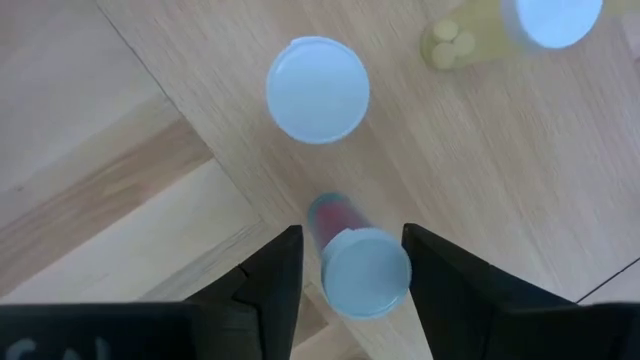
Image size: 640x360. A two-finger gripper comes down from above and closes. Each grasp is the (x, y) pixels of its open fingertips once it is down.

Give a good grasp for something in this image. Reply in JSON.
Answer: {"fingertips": [[266, 32], [343, 160]]}

